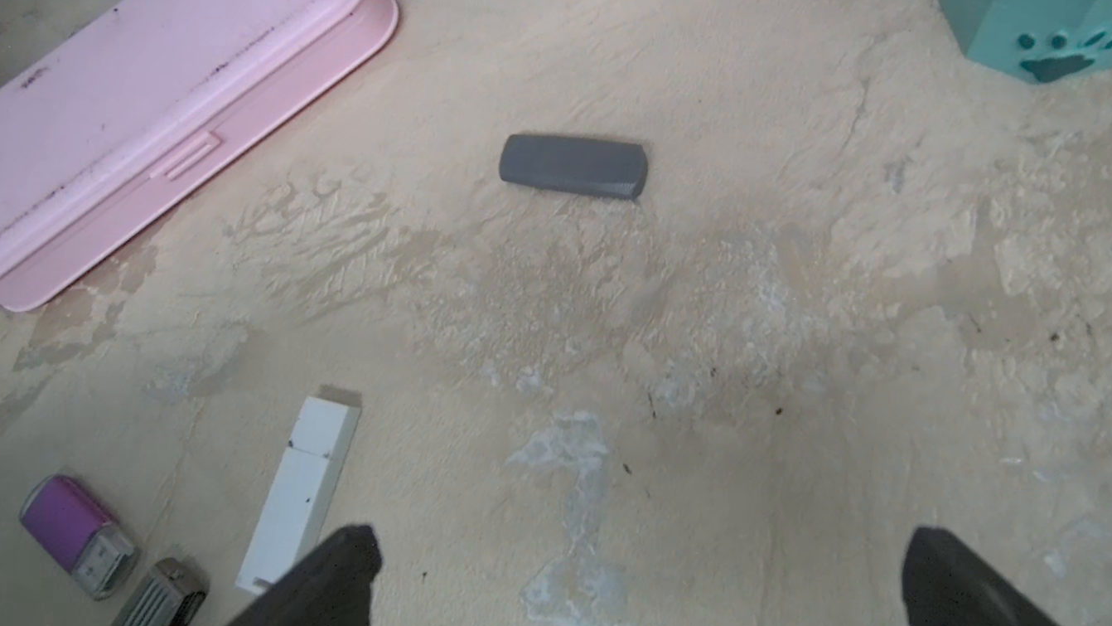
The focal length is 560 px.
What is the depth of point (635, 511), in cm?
16.7
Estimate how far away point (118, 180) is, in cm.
21.9
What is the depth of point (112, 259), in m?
0.24
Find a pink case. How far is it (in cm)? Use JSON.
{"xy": [116, 124], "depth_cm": 22.4}
